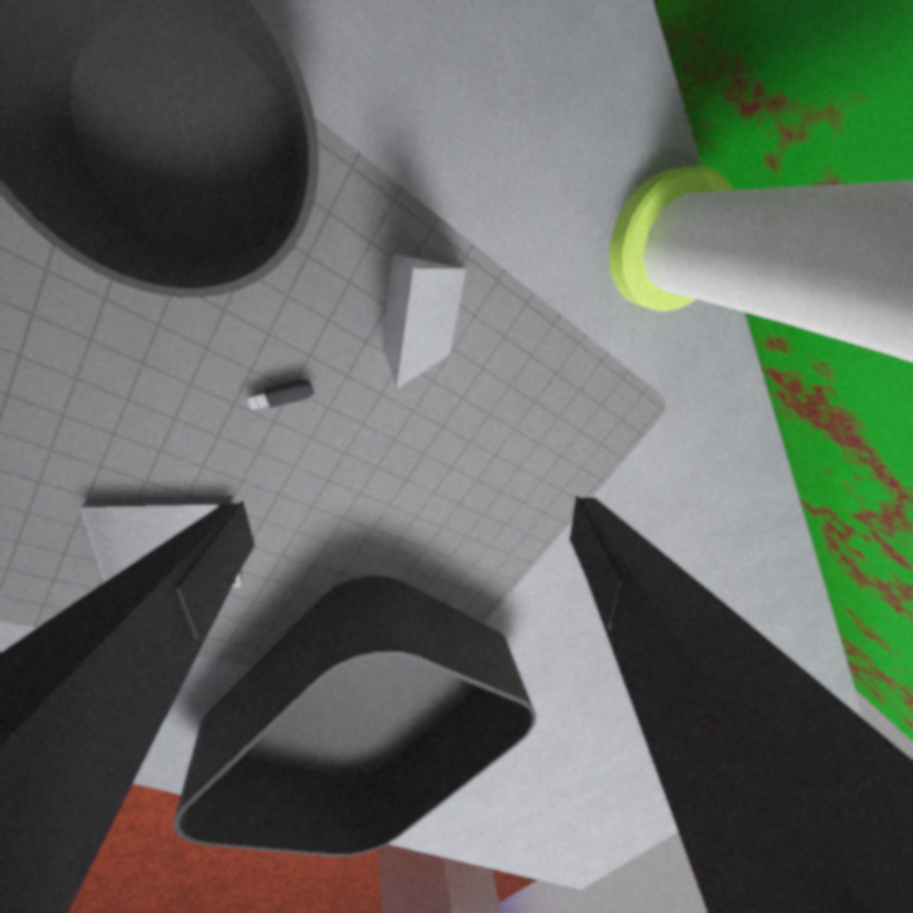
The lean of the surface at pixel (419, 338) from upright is 29°.
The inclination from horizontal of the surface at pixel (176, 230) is 0°.
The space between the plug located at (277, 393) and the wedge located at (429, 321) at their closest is 55mm.
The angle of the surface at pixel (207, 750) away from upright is 0°.
